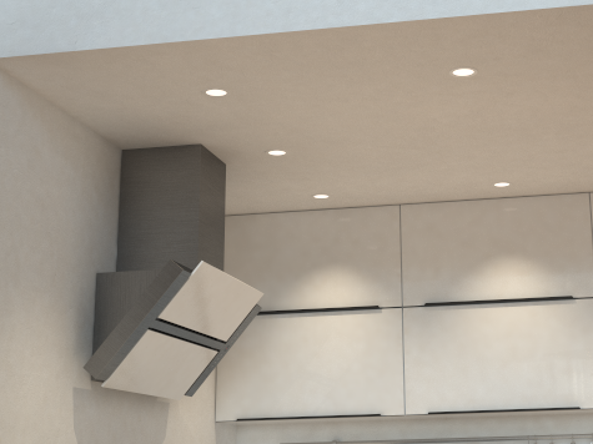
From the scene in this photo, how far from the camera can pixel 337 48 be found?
3.21 meters

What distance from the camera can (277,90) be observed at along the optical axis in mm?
3568

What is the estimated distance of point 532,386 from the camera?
4732mm

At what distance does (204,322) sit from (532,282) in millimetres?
1527

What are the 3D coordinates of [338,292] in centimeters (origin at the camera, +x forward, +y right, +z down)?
(505, 19, 32)

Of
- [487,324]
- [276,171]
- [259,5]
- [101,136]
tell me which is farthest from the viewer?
[487,324]

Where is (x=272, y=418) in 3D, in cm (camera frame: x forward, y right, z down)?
(499, -10, 87)

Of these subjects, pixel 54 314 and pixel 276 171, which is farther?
pixel 276 171

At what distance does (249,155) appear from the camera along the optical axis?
14.1 feet

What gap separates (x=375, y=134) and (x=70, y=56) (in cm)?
120

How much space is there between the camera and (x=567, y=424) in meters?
4.97

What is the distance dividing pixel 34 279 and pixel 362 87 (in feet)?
3.89

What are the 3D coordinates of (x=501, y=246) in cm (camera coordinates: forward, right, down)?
(489, 91, 11)

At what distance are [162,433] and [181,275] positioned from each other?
39.2 inches

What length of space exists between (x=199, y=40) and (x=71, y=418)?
1365 millimetres

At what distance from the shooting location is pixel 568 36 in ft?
10.2

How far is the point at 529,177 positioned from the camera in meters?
4.61

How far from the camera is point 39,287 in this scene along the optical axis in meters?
3.57

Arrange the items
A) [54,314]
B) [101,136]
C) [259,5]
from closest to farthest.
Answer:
[259,5] < [54,314] < [101,136]

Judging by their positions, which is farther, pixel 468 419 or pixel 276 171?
pixel 468 419

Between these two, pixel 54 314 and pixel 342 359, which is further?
pixel 342 359

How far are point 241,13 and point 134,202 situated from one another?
4.03 feet

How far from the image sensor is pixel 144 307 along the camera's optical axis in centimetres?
373
